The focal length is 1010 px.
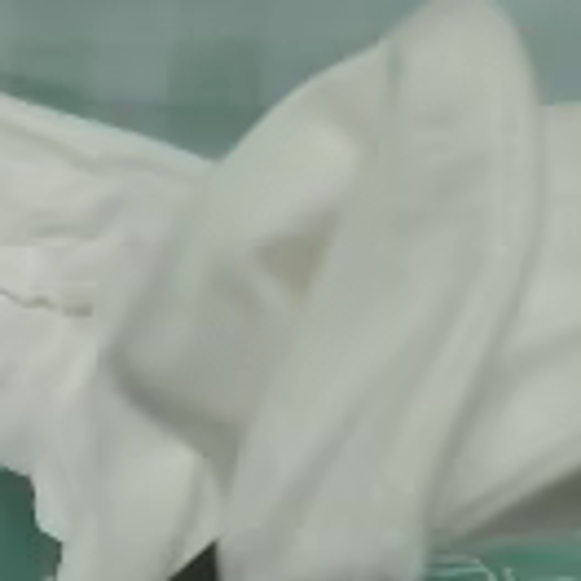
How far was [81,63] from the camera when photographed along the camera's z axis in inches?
16.40

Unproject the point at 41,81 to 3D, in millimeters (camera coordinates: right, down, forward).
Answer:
(-104, -87, 426)

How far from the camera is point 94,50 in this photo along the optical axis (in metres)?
0.414

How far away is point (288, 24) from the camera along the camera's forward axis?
0.371 metres

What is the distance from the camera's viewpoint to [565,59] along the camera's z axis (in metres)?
0.328

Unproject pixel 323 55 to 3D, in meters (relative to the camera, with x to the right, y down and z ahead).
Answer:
(0.011, -0.083, 0.364)

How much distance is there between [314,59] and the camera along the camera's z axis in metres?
0.365

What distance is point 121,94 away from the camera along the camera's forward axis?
16.04 inches

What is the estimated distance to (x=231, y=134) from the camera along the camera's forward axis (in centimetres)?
38.2

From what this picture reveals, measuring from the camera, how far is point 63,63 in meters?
0.421

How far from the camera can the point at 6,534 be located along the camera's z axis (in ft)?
1.480
